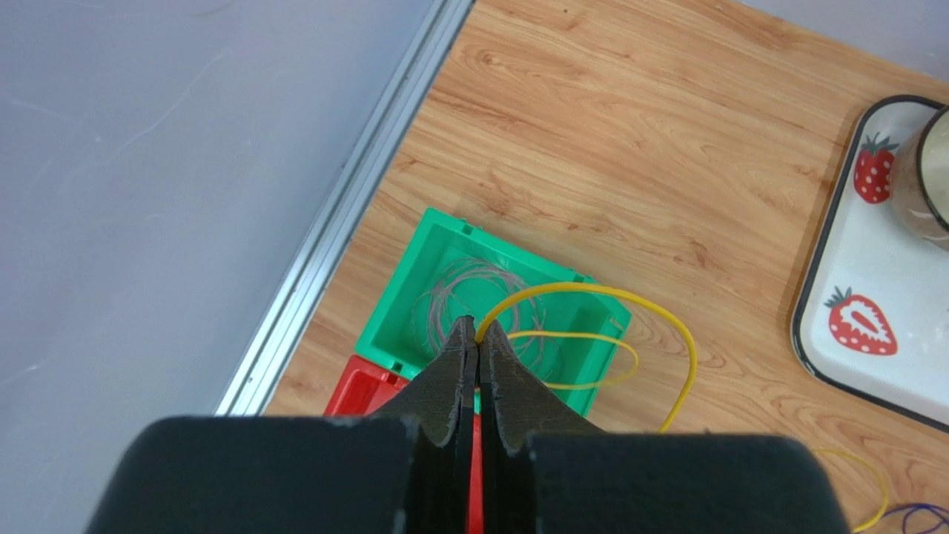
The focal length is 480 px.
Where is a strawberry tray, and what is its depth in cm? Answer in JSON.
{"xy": [871, 310], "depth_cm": 40.7}
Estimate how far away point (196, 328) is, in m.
0.386
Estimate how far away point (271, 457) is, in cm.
3.1
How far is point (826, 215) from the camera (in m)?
0.407
